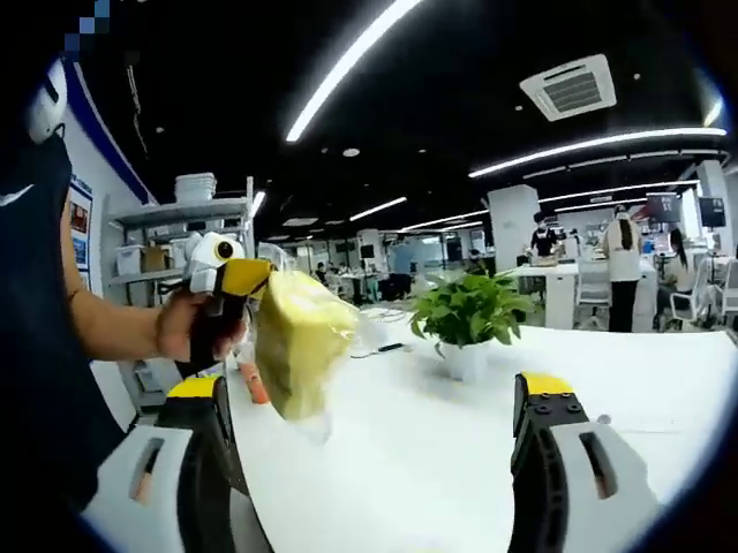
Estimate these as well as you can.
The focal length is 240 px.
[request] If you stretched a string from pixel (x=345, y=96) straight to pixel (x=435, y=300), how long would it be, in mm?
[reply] 2312mm.
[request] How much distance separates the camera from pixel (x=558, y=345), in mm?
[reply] 675mm.
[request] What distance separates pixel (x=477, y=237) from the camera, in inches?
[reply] 219.0in.
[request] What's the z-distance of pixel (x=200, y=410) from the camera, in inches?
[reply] 2.5in.
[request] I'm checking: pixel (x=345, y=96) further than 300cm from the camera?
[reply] No.
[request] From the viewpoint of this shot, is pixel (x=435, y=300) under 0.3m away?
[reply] No.
